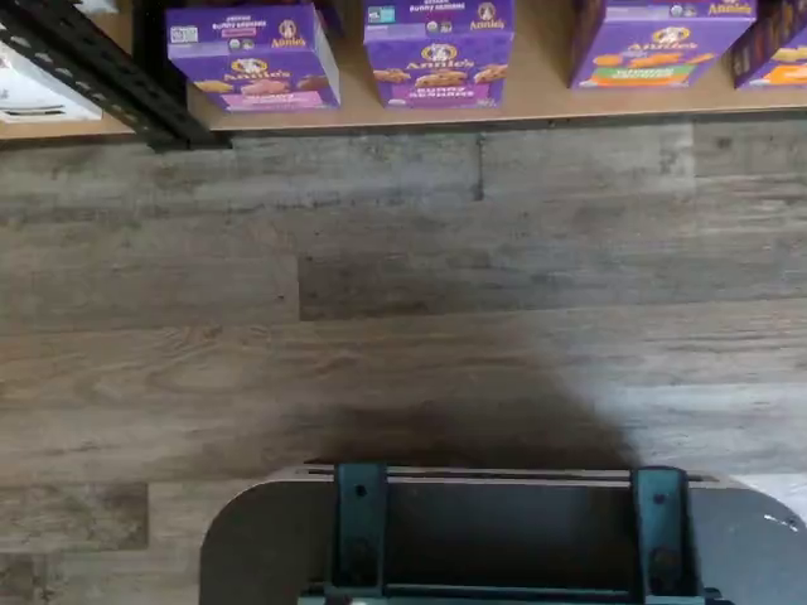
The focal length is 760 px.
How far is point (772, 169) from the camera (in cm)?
95.0
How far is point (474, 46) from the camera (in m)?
0.719
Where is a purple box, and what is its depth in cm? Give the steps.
Pixel: (438, 53)
Edge pixels: (367, 54), (510, 54)
Span in the image = 510 - 367 = 143 px
Physical span ≈ 13.8 cm
Distance from the camera = focal length · physical span / span in the image = 760 · 13.8 / 143 = 73.3 cm
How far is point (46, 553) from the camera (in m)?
0.969
